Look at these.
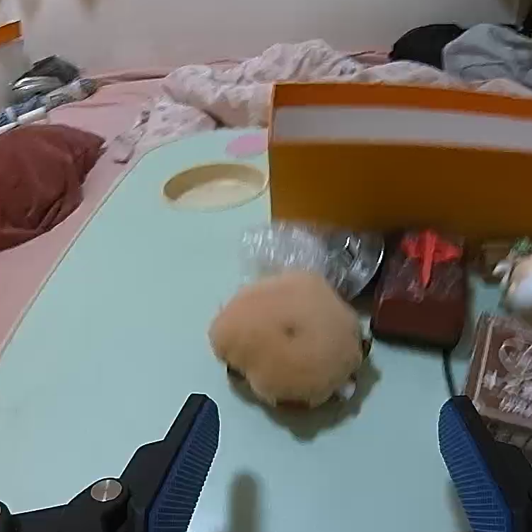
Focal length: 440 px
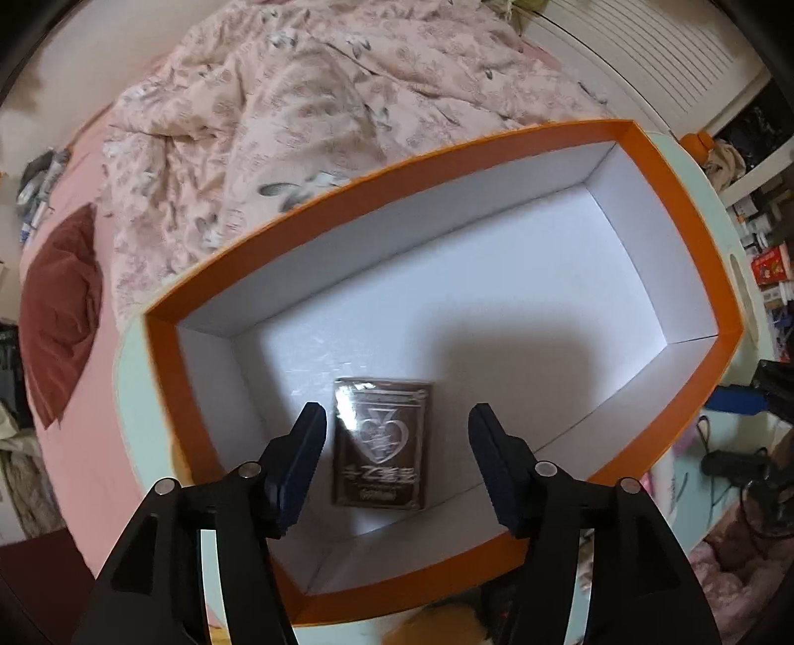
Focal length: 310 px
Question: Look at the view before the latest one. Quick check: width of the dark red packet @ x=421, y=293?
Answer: 36 mm

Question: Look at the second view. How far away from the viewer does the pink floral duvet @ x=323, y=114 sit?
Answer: 280 mm

